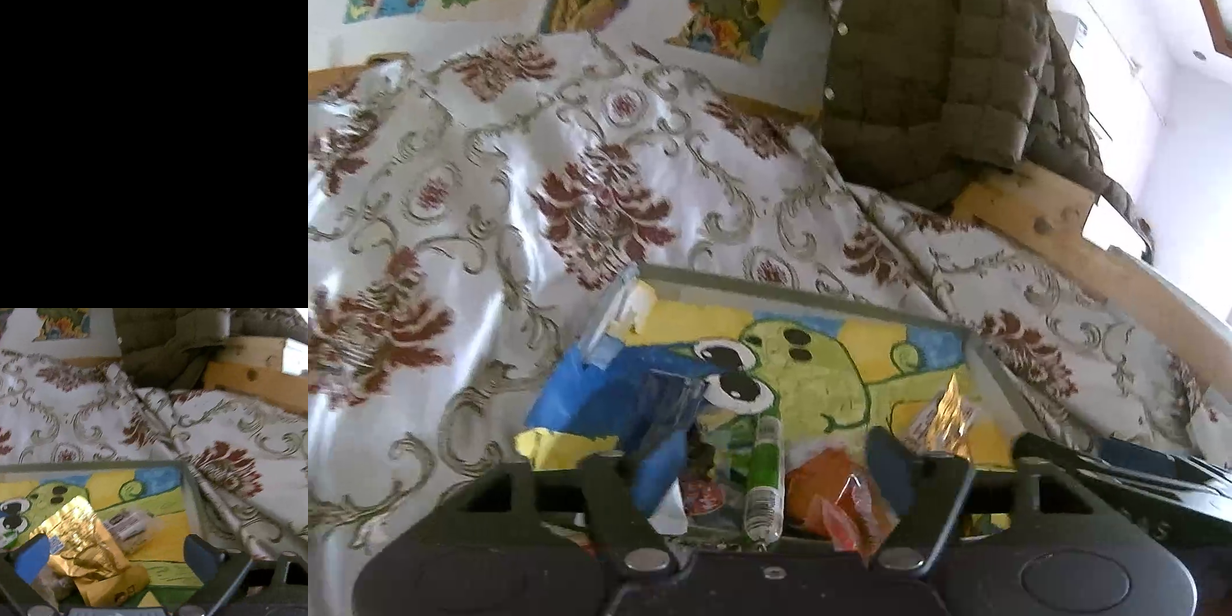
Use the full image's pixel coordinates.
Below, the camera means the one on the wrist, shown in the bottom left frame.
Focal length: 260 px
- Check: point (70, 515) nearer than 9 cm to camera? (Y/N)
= N
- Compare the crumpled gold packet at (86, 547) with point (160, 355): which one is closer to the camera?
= crumpled gold packet at (86, 547)
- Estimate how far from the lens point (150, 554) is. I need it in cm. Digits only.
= 25
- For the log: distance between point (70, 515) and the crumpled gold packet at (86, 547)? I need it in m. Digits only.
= 0.03
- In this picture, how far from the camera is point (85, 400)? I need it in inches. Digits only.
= 22
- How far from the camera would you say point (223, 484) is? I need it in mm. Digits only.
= 315
